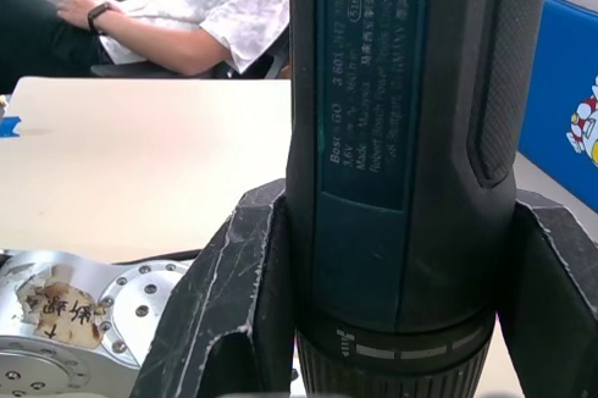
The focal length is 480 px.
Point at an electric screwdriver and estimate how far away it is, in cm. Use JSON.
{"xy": [417, 4], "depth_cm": 5.7}
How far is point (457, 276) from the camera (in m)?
0.07
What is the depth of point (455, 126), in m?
0.06
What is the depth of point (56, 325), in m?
0.19
